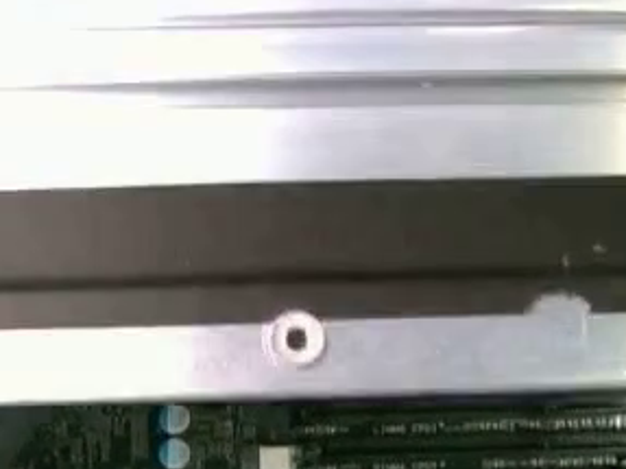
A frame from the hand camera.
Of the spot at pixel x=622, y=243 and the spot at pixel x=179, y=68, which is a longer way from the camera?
spot at pixel x=179, y=68
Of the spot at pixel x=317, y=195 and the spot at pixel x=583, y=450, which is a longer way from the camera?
spot at pixel x=583, y=450
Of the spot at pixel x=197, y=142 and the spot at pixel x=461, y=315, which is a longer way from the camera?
spot at pixel x=197, y=142
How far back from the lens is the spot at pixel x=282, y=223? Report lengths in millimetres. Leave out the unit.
75
